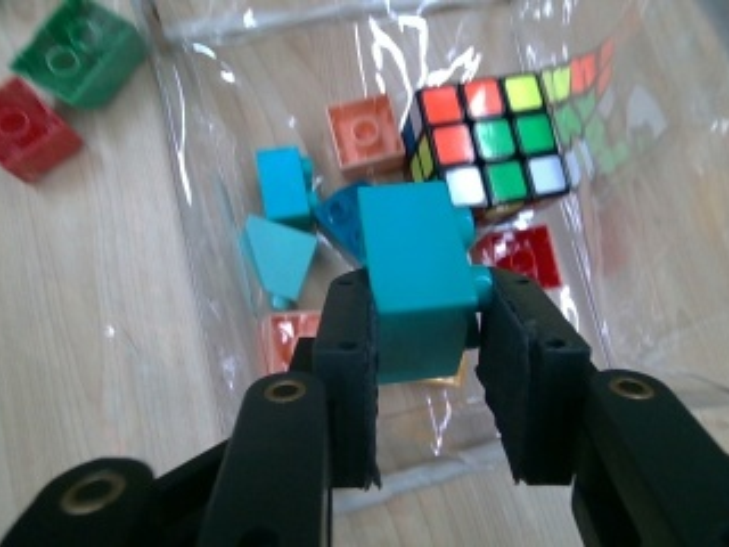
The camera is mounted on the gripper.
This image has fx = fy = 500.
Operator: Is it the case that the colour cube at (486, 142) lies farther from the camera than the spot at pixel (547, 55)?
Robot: No
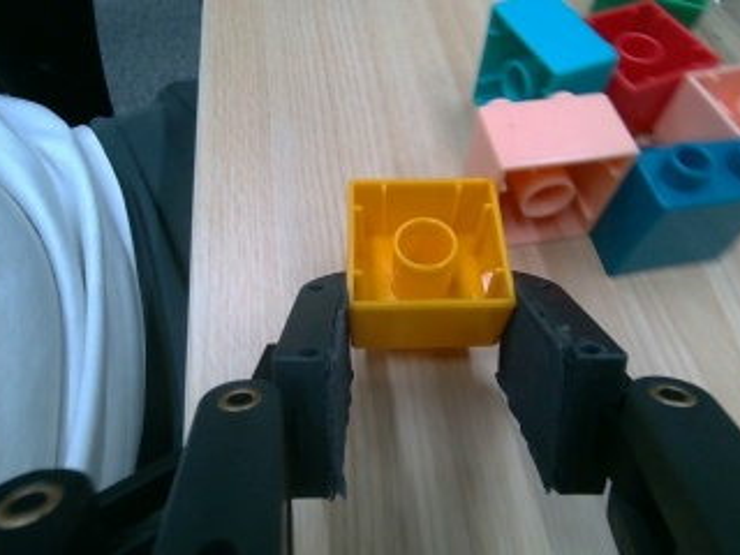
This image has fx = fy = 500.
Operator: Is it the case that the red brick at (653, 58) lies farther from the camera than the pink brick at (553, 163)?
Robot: Yes
